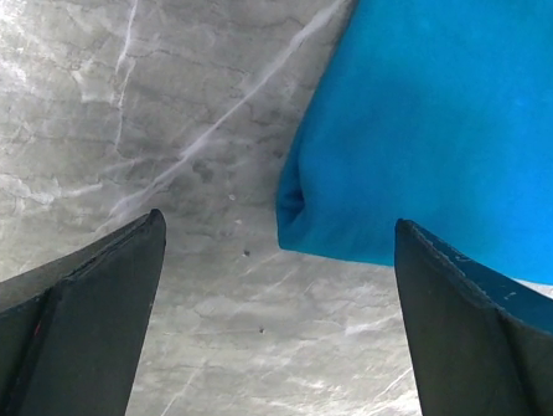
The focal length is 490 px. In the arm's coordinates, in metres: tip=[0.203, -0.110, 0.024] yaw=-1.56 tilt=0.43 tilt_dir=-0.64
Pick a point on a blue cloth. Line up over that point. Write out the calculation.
Blue cloth: at (504, 103)
Spot straight below the gripper: (265, 195)
Error right in the image ~ 0.078 m
Error up in the image ~ 0.029 m
Image right, in the arm's axes = (cos(yaw), sin(yaw)) = (cos(-1.56), sin(-1.56)) = (0.011, -1.000)
Image up, in the arm's axes = (-sin(yaw), cos(yaw)) = (1.000, 0.011)
Move = error right * image right + error up * image up = 0.078 * (0.011, -1.000) + 0.029 * (1.000, 0.011) = (0.030, -0.078) m
New position = tip + move = (0.203, -0.110) + (0.030, -0.078) = (0.233, -0.188) m
Distance to move = sqrt(0.030**2 + (-0.078)**2) = 0.084 m
Lined up already (within 0.02 m)? 0.084 >= 0.02, so no
